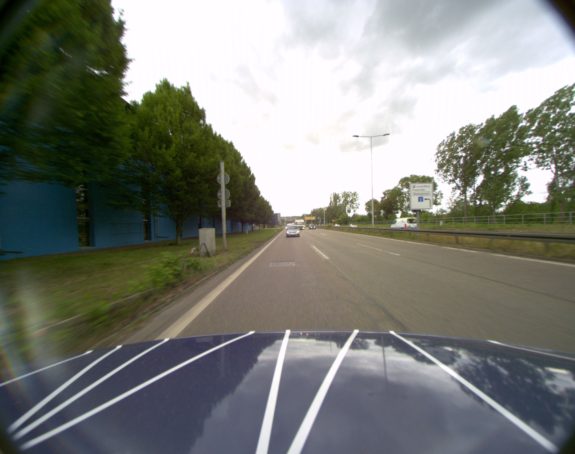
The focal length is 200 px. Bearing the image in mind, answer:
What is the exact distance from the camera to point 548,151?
23245 mm

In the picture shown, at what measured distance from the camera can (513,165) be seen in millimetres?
30819

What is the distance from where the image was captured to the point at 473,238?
33.1 feet

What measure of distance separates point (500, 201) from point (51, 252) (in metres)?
51.3

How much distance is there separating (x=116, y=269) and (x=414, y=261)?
1238cm

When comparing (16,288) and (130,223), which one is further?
(130,223)

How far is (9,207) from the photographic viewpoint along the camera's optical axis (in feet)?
36.3

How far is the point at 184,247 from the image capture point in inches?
651

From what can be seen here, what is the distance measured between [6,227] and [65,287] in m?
10.4

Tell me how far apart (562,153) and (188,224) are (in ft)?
156

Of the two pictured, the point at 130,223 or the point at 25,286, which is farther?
the point at 130,223

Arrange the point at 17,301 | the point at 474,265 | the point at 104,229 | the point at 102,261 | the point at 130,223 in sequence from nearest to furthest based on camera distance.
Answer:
the point at 17,301 < the point at 474,265 < the point at 102,261 < the point at 104,229 < the point at 130,223

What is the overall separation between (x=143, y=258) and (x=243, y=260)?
5832mm

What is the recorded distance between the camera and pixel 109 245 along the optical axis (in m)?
17.0

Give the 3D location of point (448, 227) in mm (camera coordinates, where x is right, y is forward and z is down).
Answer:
(26197, 33140, -323)

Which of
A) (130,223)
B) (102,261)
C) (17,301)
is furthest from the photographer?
(130,223)

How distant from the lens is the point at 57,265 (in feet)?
32.4

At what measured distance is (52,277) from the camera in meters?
7.24

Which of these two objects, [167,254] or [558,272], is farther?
[167,254]

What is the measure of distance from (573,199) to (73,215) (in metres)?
48.2

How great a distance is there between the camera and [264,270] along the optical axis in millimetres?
7846

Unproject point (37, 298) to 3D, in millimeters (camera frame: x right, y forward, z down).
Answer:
(-6260, 5026, 1712)

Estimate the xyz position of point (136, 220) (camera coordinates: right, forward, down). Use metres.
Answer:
(-15.19, 20.15, -0.92)
